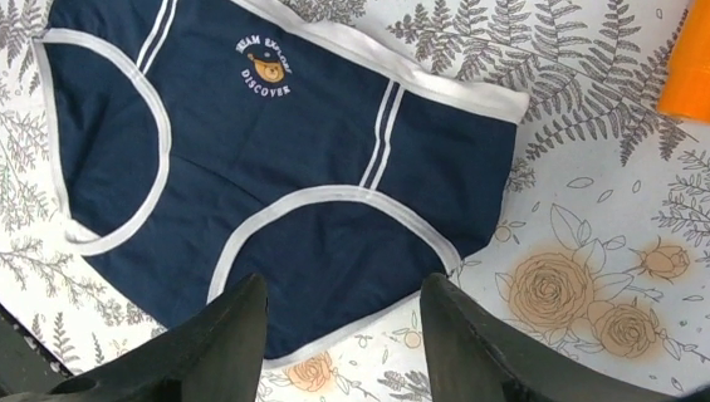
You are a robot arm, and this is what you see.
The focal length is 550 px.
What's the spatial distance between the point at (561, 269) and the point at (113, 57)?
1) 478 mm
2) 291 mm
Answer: 2) 291 mm
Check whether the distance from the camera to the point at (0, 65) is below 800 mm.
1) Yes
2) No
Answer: 1) Yes
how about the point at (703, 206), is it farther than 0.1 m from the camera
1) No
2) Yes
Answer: 2) Yes
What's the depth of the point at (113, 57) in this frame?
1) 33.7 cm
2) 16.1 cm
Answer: 1) 33.7 cm
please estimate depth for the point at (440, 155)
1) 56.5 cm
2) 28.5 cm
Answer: 2) 28.5 cm
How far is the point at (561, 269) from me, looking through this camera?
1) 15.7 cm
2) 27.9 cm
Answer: 2) 27.9 cm
